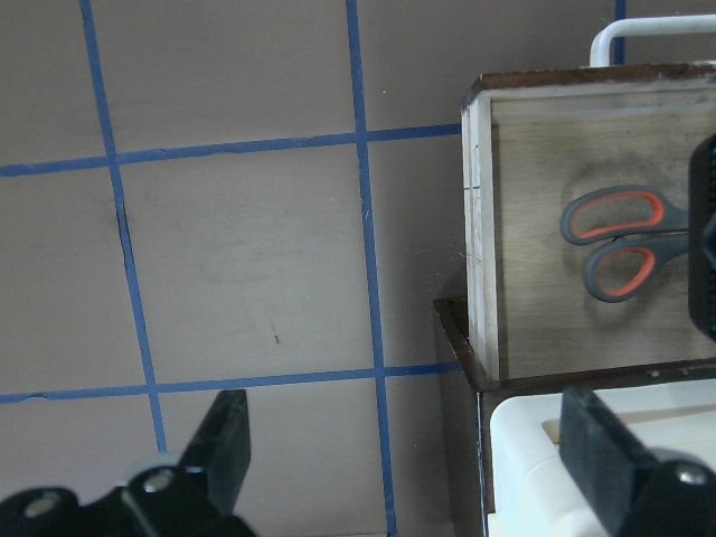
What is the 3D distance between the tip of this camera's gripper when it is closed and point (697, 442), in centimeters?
18.0

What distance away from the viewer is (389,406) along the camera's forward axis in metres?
0.544

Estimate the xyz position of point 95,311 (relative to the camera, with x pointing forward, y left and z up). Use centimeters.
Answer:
(52.9, 27.5, -4.4)

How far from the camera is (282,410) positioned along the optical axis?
54.6 centimetres

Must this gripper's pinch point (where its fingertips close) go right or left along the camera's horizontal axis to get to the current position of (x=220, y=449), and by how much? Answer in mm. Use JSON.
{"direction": "left", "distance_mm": 44}

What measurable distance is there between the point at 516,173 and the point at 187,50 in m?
0.318

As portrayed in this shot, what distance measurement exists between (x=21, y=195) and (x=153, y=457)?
29.9cm

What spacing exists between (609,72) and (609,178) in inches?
3.74

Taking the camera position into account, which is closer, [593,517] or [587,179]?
[593,517]

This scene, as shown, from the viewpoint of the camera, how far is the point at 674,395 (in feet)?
0.961

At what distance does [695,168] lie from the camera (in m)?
0.293

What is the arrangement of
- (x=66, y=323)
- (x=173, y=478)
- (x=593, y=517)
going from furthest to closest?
(x=66, y=323)
(x=593, y=517)
(x=173, y=478)

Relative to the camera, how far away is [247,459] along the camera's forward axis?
0.144m

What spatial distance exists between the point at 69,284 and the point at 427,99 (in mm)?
396

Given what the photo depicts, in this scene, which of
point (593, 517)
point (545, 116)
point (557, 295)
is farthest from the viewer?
point (557, 295)

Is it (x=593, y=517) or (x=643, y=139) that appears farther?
(x=643, y=139)

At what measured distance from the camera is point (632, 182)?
1.245ft

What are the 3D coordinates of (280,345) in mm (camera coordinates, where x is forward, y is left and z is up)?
(532, 88, -79)

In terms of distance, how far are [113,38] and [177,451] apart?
1.359 ft

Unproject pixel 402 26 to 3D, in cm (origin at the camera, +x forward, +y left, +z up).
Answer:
(47.2, -3.2, 21.8)

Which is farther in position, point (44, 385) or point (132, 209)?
point (44, 385)

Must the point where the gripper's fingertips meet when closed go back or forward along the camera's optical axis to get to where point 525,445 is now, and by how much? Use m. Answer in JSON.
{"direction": "forward", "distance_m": 0.104}

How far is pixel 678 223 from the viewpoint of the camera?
37.7cm

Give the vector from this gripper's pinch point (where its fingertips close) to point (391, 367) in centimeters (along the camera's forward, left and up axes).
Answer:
(37.6, -1.3, -6.4)

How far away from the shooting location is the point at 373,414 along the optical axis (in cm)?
54.6

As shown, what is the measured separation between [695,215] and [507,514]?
19.4 centimetres

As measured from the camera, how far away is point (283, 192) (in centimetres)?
50.2
